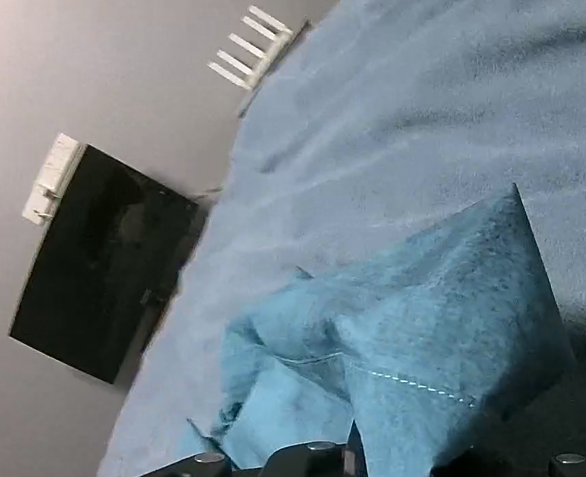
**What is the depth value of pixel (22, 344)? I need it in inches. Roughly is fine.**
approximately 74 in

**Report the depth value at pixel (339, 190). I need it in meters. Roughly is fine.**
approximately 0.45 m

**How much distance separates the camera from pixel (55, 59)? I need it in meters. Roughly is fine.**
approximately 1.68 m

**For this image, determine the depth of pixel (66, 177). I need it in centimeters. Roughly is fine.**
approximately 180 cm

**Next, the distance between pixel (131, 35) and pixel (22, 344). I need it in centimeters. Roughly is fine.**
approximately 126 cm

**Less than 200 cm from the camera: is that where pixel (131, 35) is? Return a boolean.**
true

